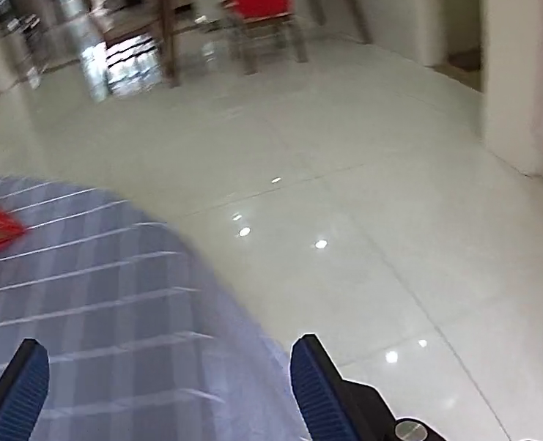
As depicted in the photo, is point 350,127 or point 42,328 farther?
point 350,127

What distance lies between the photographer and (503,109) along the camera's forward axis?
1466 millimetres

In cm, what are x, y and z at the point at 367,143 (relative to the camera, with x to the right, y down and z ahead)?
(39.0, -30.1, 176.8)

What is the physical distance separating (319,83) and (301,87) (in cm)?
10.3

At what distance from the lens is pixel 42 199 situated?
0.363 m

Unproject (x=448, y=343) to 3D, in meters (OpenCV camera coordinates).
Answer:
(0.423, 0.278, 0.974)

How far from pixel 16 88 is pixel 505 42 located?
393.3cm

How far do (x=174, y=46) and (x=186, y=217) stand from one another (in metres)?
1.559

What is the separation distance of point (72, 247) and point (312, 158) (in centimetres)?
148.6

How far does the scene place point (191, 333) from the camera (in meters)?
0.227

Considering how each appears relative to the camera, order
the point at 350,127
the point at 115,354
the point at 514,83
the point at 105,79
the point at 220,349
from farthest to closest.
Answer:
1. the point at 105,79
2. the point at 350,127
3. the point at 514,83
4. the point at 220,349
5. the point at 115,354

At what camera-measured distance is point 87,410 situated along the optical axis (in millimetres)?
185

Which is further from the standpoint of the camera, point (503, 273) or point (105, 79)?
point (105, 79)

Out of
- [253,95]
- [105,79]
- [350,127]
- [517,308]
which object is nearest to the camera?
[517,308]

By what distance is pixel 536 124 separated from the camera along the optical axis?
1.324 metres

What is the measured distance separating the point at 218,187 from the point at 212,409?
1.458m

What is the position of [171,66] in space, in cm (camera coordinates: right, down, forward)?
(-59.3, -96.2, 264.6)

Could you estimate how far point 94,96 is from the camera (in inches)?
111.51

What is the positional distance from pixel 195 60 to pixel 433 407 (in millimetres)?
2866

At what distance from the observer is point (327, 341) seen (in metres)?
1.034

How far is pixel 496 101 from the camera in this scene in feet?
4.899

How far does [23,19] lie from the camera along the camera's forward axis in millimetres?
3982

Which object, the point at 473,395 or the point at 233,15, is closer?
the point at 473,395
